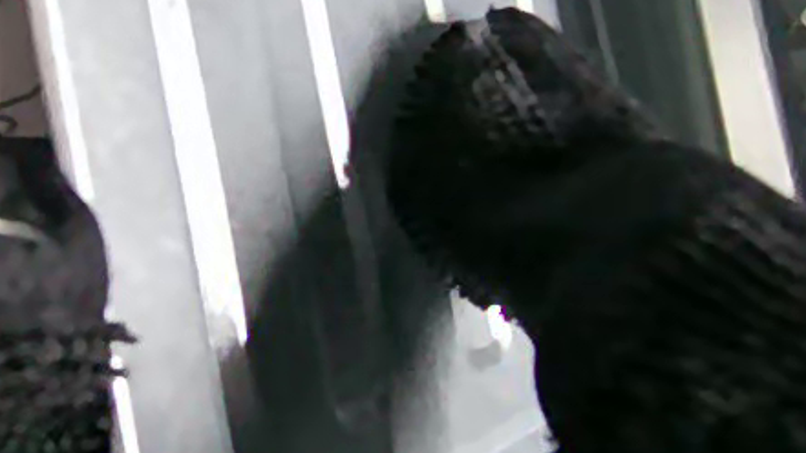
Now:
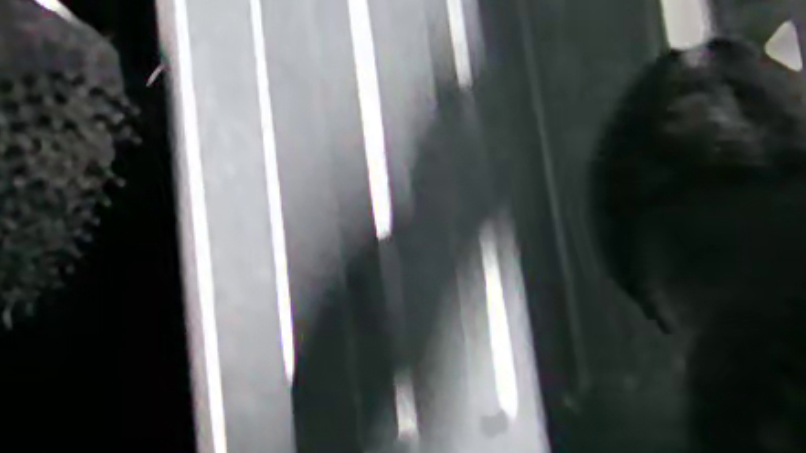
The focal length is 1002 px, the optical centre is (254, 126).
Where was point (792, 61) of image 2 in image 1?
out of view
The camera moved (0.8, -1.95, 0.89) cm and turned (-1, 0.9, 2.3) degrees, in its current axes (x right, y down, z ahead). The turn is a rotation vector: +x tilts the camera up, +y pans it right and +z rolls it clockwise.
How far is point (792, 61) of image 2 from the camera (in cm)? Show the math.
In image 1: out of view, so can't triangulate
Depth by eye ≈ 25.9 cm
